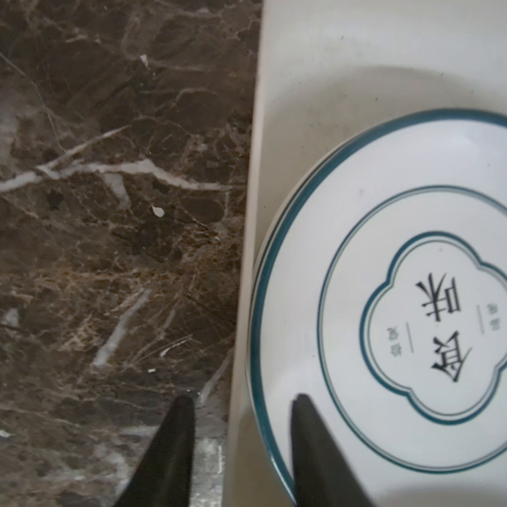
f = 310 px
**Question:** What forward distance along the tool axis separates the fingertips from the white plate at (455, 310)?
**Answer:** 4.7 cm

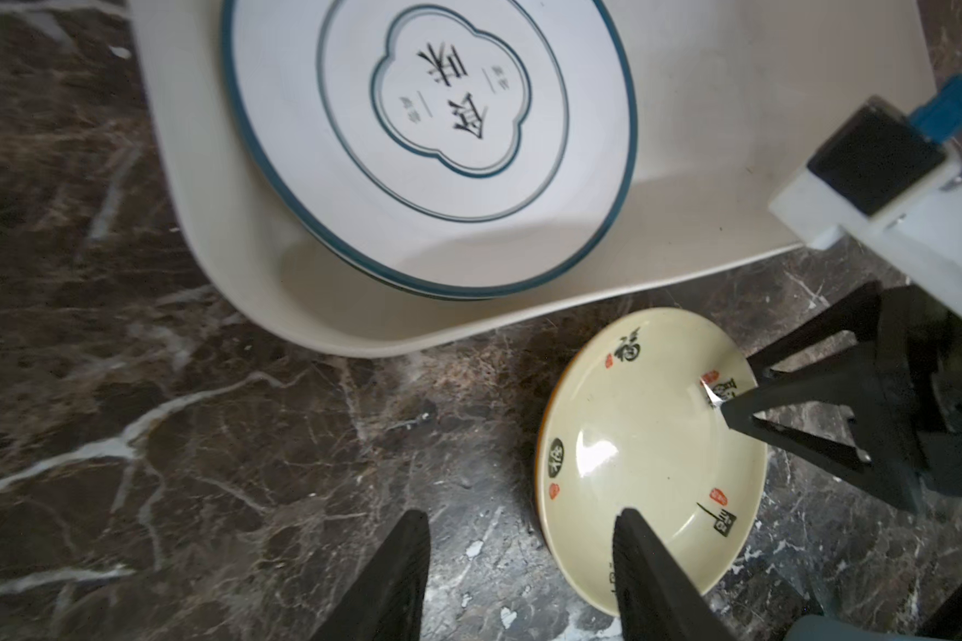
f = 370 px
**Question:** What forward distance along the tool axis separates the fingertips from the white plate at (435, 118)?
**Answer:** 12.8 cm

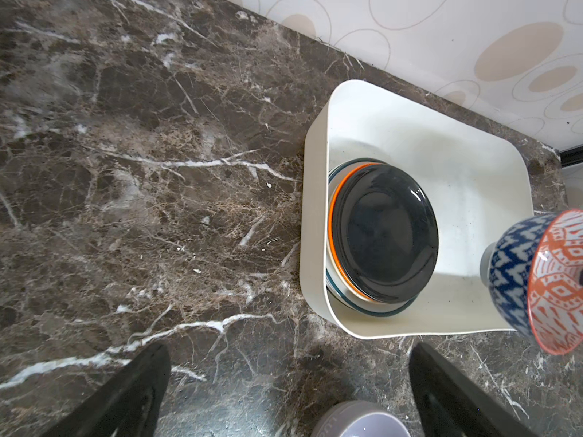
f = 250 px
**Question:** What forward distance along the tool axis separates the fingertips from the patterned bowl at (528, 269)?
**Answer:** 8.9 cm

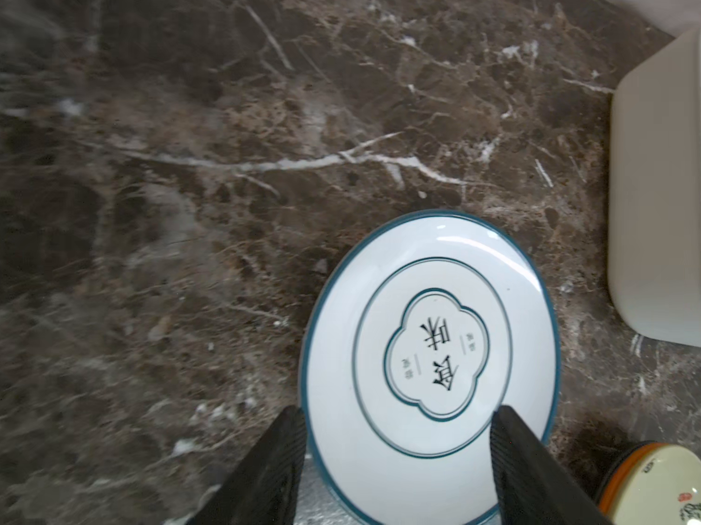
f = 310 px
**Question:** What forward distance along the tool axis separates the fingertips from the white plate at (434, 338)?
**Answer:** 9.6 cm

